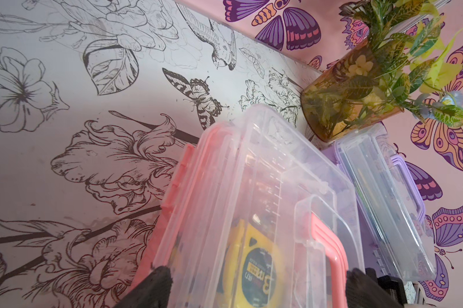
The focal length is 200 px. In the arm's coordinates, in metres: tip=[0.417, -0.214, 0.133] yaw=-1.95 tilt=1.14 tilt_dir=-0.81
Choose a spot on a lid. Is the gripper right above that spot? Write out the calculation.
Lid: at (389, 197)
Where the gripper would land: (169, 280)
Gap right in the picture ≈ 0.297 m
Gap up in the picture ≈ 0.115 m
Picture right, in the arm's axes = (cos(yaw), sin(yaw)) = (cos(-1.95), sin(-1.95)) = (-0.370, -0.929)
Picture up, in the arm's axes = (-sin(yaw), cos(yaw)) = (0.929, -0.370)
Move = gap right · picture right + gap up · picture up = 0.297 · (-0.370, -0.929) + 0.115 · (0.929, -0.370) = (-0.003, -0.318) m
Target = tip + move = (0.417, -0.214) + (-0.003, -0.318) = (0.414, -0.532) m
Distance to move = √((-0.003)² + (-0.318)²) = 0.318 m
Lined up (within 0.02 m)? 0.318 ≥ 0.02, so no
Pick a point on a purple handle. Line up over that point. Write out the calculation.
Purple handle: at (398, 161)
Where the gripper would land: (169, 280)
Gap right in the picture ≈ 0.342 m
Gap up in the picture ≈ 0.189 m
Picture right, in the arm's axes = (cos(yaw), sin(yaw)) = (cos(-1.95), sin(-1.95)) = (-0.370, -0.929)
Picture up, in the arm's axes = (-sin(yaw), cos(yaw)) = (0.929, -0.370)
Move = gap right · picture right + gap up · picture up = 0.342 · (-0.370, -0.929) + 0.189 · (0.929, -0.370) = (0.049, -0.388) m
Target = tip + move = (0.417, -0.214) + (0.049, -0.388) = (0.466, -0.602) m
Distance to move = √(0.049² + (-0.388)²) = 0.391 m
Lined up to begin with (within 0.02 m)? 0.391 ≥ 0.02, so no
